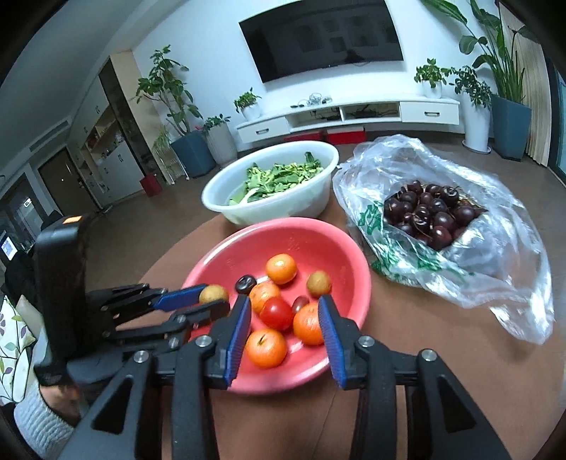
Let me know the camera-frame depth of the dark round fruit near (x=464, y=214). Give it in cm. 19.5 cm
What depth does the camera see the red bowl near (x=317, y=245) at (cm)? 23.9 cm
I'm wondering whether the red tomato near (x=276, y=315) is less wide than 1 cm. nope
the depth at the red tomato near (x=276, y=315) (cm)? 19.2 cm
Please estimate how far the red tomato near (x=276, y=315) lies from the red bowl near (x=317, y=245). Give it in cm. 9.1 cm
